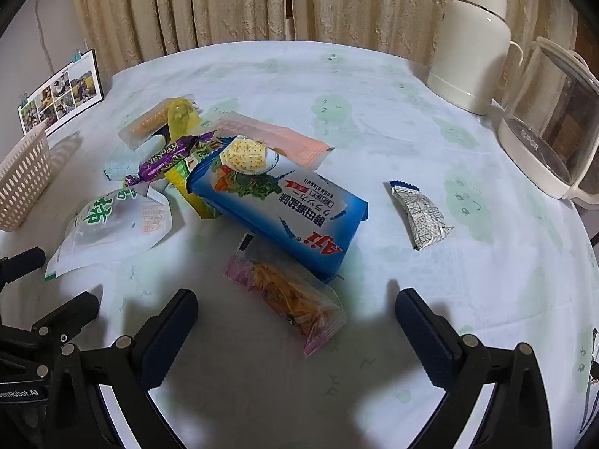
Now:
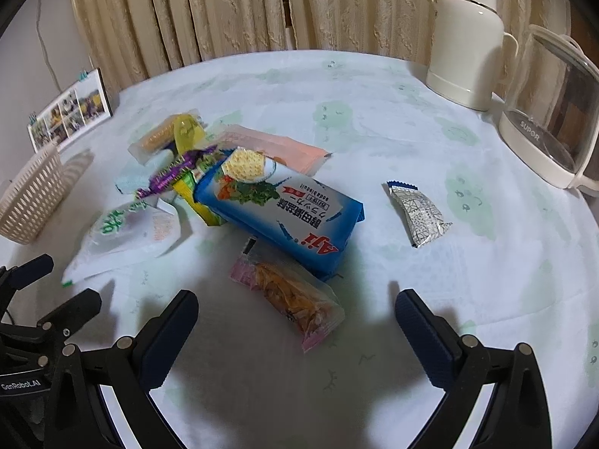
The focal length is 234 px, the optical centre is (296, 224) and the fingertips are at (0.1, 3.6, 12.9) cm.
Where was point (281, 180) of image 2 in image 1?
[284, 173]
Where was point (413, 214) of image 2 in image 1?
[415, 216]
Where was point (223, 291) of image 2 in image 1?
[217, 290]
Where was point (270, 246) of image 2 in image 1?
[270, 244]
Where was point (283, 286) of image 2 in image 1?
[284, 287]
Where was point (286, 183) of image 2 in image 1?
[289, 177]
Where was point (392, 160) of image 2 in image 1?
[392, 159]
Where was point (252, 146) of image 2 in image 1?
[250, 135]
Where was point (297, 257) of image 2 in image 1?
[298, 257]
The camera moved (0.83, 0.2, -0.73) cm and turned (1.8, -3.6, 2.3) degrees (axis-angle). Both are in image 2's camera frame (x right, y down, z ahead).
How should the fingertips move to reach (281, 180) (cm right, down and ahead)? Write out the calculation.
In image 1: (284, 173)
Lens distortion: small
Without the rotation = (284, 173) rotated by (-1.8, 3.6, -2.3) degrees = (297, 181)
Disparity in x = 297 − 281 = 16 px
Pixels from centre = 297 − 296 = 1 px
Depth = (focal length × move right − pixels from centre × move ahead) ÷ disparity = (234 × 0.83 − 1 × (-0.73)) ÷ 16 = (194.22 − (-0.73)) ÷ 16 = 194.95 ÷ 16 = 12.2 cm
Right of the camera = (x − centre x) × depth ÷ focal length = (281 − 296) × 12.2 ÷ 234 = -0.8 cm
Down from the camera = (y − centre y) × depth ÷ focal length = (180 − 224) × 12.2 ÷ 234 = -2.3 cm
Offset = (right, down, depth) − fingertips = (-0.8, -2.3, 12.2) − (0.1, 3.6, 12.9) = (-0.9, -5.9, -0.7) cm
Between the fingers? no
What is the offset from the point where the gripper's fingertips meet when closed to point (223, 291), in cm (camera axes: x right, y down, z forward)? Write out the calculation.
In image 1: (217, 290)
Lens distortion: small
Without the rotation = (217, 290) rotated by (-1.8, 3.6, -2.3) degrees = (235, 300)
Disparity in x = 235 − 223 = 12 px
Pixels from centre = 235 − 296 = -61 px
Depth = (focal length × move right − pixels from centre × move ahead) ÷ disparity = (234 × 0.83 − (-61) × (-0.73)) ÷ 12 = (194.22 − 44.53) ÷ 12 = 149.69 ÷ 12 = 12.5 cm
Right of the camera ≈ -4.2 cm
Down from the camera ≈ 3.8 cm
Offset = (right, down, depth) − fingertips = (-4.2, 3.8, 12.5) − (0.1, 3.6, 12.9) = (-4.3, 0.2, -0.4) cm
Between the fingers? maybe
